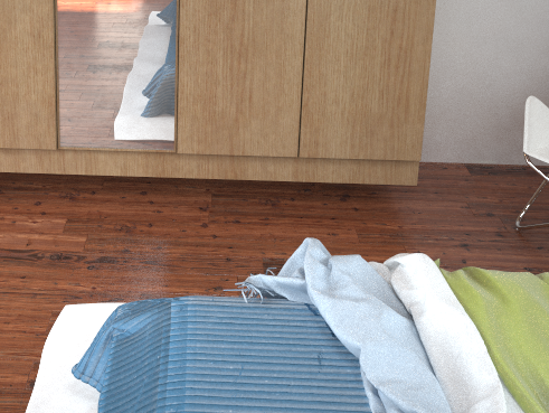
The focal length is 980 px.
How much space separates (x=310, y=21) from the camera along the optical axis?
337 centimetres

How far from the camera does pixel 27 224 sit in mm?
3442

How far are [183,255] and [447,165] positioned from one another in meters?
1.43

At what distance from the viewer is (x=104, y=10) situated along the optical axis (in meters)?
3.32

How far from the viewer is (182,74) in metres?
3.42

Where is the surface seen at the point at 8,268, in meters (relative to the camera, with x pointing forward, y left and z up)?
(3.13, 0.86, -0.20)

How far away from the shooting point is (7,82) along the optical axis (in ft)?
11.1

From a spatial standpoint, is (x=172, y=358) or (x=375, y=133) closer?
(x=172, y=358)

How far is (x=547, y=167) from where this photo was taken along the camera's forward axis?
4262 millimetres

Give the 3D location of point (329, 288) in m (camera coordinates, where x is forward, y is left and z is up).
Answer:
(2.37, -0.13, -0.19)

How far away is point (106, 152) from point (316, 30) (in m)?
0.89

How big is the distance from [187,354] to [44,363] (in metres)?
0.63

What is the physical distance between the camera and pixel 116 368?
2258 millimetres

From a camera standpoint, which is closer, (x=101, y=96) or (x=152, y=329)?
(x=152, y=329)

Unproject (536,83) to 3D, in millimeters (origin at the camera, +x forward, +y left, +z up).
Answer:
(4131, -1068, 512)

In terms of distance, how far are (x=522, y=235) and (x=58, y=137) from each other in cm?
169

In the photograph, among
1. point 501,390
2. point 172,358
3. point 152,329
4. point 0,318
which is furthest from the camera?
point 0,318

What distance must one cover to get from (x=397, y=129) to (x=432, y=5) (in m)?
0.46

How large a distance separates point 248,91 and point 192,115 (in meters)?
0.22

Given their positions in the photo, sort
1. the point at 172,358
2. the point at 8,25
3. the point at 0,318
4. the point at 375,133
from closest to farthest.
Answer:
the point at 172,358, the point at 0,318, the point at 8,25, the point at 375,133

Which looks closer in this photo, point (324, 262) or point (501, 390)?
point (501, 390)

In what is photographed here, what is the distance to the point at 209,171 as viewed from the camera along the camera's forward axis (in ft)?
11.8

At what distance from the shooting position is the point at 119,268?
3.18 metres
